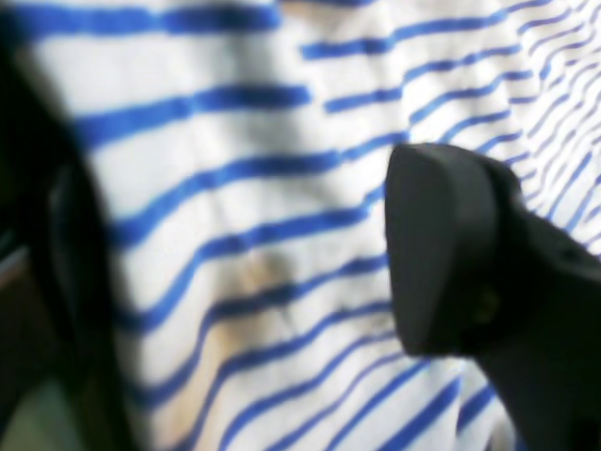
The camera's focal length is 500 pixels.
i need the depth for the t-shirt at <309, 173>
around 133 mm
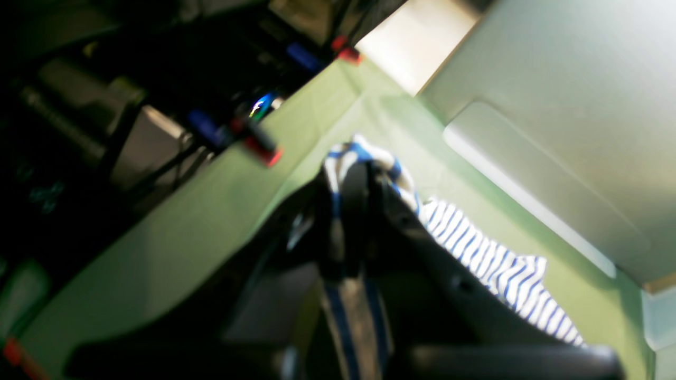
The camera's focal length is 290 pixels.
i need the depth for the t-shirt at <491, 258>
around 526 mm
